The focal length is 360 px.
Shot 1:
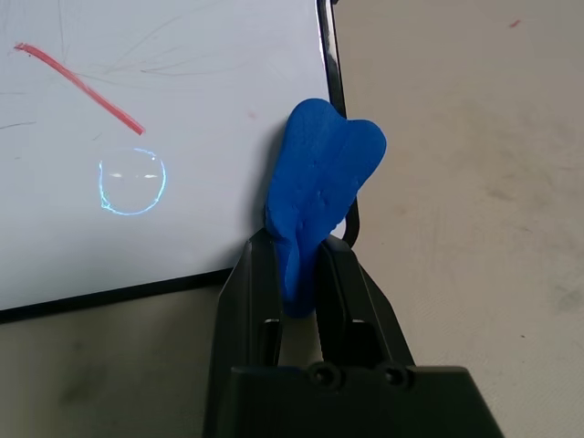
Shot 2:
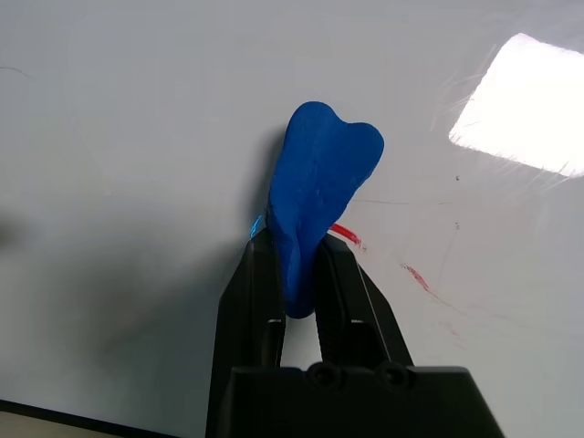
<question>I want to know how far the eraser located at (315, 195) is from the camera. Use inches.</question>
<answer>4.7in</answer>
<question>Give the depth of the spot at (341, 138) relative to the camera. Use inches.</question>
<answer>4.6in</answer>
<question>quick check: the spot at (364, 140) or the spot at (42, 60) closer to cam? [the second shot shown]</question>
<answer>The spot at (364, 140)</answer>
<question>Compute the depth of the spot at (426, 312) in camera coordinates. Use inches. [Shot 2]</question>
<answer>5.9in</answer>
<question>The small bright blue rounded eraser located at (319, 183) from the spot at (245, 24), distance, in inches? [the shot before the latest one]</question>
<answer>3.0in</answer>
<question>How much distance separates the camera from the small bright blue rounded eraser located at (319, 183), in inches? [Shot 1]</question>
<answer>4.7in</answer>
